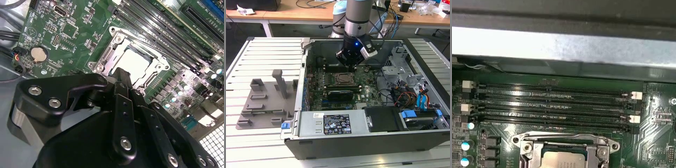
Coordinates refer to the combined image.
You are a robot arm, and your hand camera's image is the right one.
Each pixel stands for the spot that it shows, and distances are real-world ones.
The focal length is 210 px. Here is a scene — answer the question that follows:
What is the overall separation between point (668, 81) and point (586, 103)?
3.07 inches

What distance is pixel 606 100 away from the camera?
201mm

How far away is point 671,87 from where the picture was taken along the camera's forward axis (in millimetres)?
200

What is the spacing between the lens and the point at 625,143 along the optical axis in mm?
200

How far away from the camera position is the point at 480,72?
0.691ft

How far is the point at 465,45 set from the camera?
2.21 inches

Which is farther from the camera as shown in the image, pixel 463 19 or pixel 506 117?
pixel 506 117

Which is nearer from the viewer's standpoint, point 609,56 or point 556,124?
point 609,56

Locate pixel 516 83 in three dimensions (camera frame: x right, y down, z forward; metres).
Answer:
(-0.046, 0.000, 0.208)

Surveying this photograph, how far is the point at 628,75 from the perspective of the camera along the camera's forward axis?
0.597ft

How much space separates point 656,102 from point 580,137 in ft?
0.27

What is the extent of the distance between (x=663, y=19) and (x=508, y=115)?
179mm

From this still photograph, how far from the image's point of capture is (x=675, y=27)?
2.10 inches

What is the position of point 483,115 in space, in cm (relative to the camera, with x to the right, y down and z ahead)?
(-7.7, 3.1, 20.6)

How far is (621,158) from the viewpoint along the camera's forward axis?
0.654 ft

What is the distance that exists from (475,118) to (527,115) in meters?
0.05

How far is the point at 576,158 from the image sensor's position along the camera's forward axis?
0.19m

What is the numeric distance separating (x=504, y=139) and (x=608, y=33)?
0.590 feet

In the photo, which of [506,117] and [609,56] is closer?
[609,56]

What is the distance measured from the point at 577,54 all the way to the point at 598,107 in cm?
15.2

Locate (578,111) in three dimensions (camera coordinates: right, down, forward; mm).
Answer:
(15, 26, 202)
